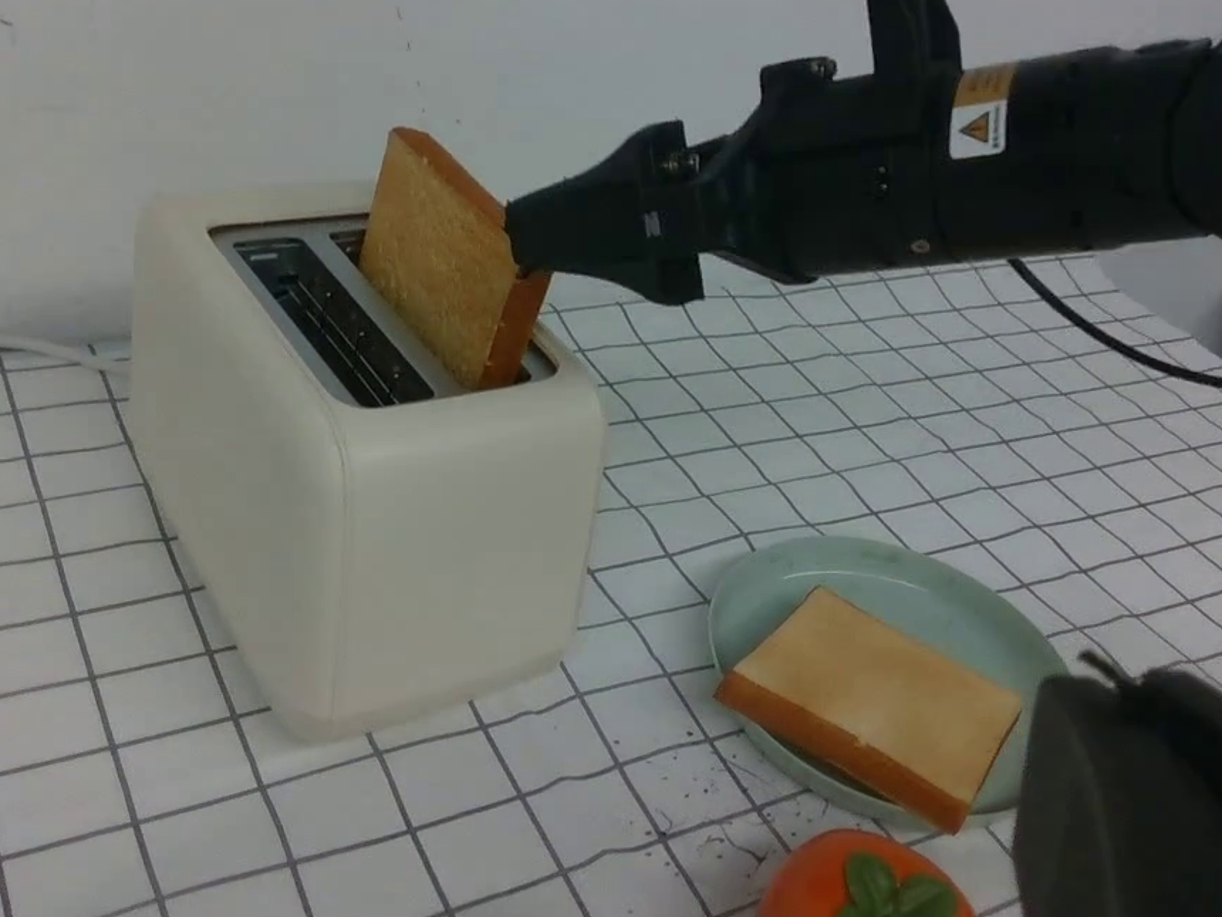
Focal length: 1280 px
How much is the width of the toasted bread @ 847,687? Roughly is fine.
4 inches

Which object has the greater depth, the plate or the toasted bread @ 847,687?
The plate

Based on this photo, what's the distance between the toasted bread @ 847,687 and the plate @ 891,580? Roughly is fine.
5 inches

